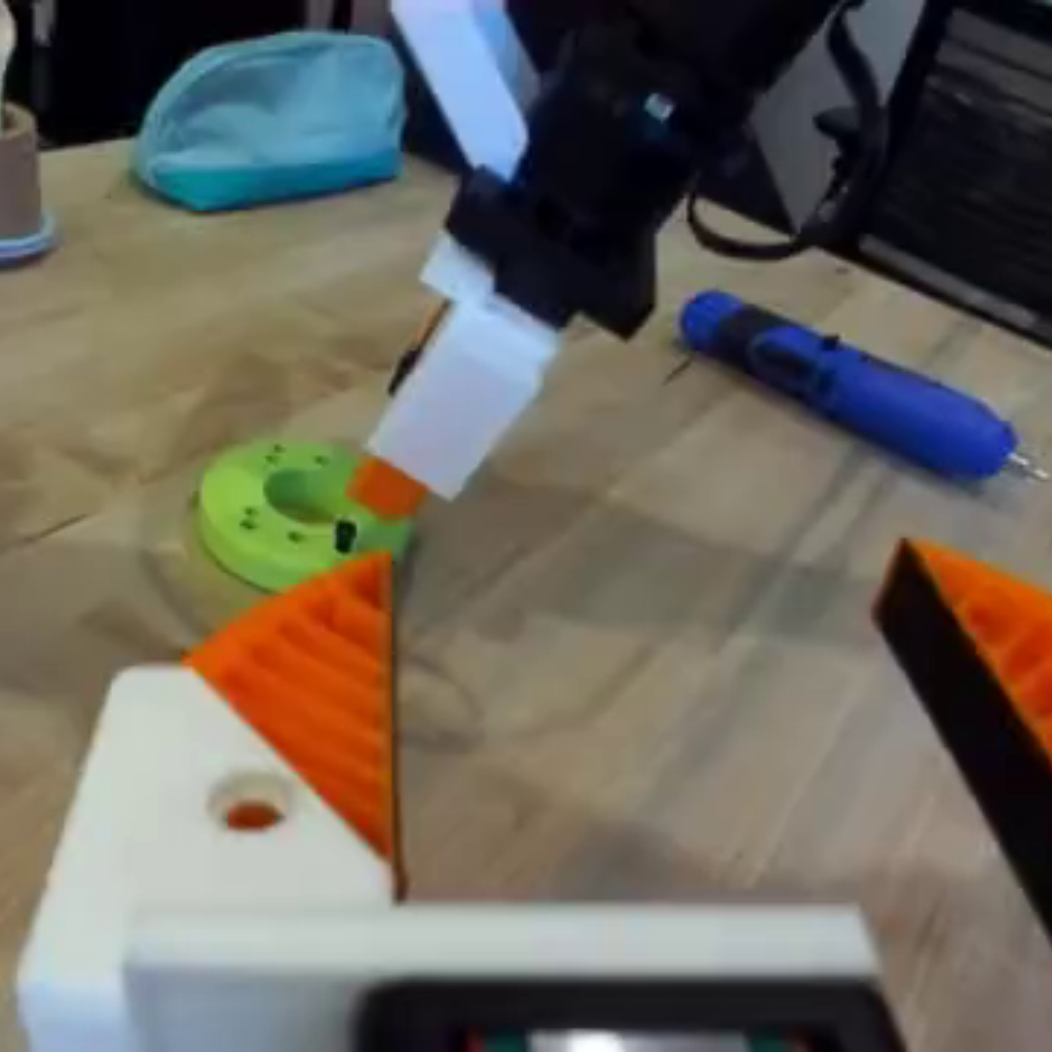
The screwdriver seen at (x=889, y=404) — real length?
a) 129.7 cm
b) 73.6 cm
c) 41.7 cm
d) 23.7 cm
d) 23.7 cm
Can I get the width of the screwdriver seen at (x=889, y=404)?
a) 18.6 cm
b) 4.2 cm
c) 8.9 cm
b) 4.2 cm
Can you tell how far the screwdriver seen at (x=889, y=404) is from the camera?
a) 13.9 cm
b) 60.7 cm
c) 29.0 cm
b) 60.7 cm
